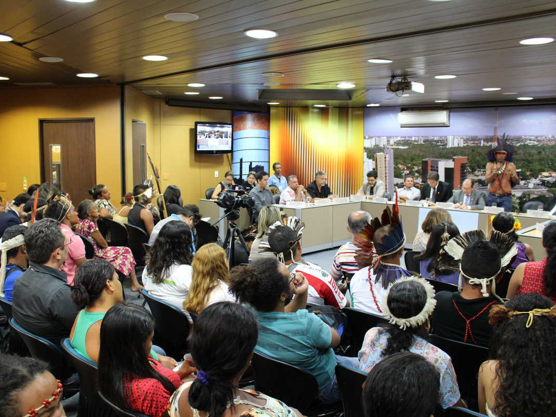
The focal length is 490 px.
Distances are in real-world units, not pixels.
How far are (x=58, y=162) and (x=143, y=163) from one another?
1.52 metres

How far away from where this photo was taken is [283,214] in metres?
4.58

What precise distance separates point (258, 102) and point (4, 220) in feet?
22.6

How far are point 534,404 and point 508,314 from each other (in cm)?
34

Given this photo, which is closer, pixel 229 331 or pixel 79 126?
pixel 229 331

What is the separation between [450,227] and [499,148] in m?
7.13

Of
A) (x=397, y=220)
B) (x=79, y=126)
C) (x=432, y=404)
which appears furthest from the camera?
(x=79, y=126)

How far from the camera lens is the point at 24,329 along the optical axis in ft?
8.07

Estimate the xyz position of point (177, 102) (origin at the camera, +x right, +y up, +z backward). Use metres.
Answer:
(-2.08, 2.20, -10.17)

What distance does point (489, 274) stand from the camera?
2.52 metres

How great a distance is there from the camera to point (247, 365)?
161 cm

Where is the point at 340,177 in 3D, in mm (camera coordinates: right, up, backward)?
(1532, 761, -12095)

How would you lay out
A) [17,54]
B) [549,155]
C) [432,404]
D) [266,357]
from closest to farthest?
1. [432,404]
2. [266,357]
3. [17,54]
4. [549,155]

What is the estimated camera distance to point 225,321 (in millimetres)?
1566

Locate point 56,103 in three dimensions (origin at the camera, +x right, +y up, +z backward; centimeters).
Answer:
(-351, 166, -770)

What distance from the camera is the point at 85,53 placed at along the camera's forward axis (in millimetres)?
4935

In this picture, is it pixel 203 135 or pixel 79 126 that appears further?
pixel 203 135

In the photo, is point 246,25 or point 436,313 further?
point 246,25

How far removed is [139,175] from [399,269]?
654 cm

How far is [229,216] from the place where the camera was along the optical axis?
603 centimetres

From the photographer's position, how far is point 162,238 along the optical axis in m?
3.39

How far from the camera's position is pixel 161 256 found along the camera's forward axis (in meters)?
3.37

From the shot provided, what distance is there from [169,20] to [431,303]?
9.17ft
